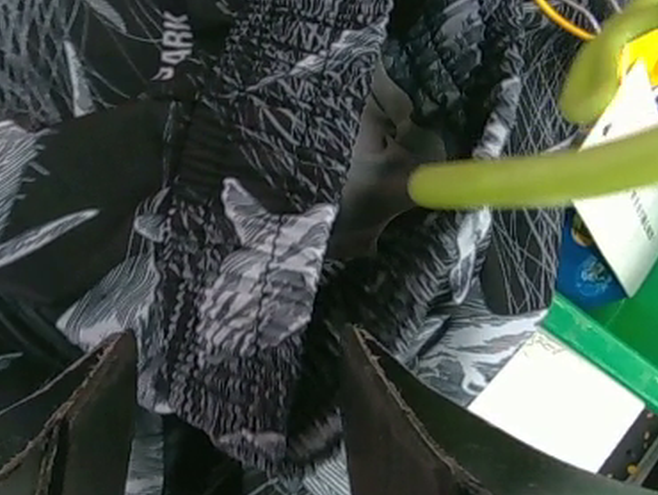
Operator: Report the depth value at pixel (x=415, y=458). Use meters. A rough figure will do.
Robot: 0.08
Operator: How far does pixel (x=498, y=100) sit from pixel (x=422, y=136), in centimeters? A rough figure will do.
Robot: 2
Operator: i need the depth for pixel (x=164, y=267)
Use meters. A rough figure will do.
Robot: 0.16
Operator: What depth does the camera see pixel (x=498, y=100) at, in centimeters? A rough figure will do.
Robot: 16
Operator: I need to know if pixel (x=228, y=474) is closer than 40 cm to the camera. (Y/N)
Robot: Y.
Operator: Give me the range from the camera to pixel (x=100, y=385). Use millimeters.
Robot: 106
